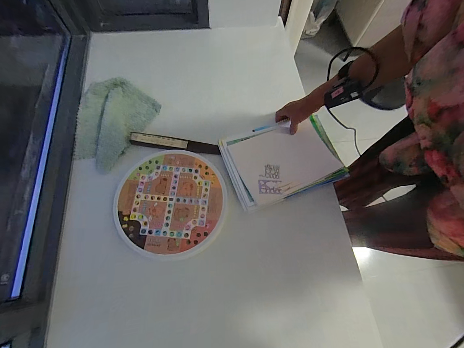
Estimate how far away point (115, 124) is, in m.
0.607
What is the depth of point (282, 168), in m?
0.573
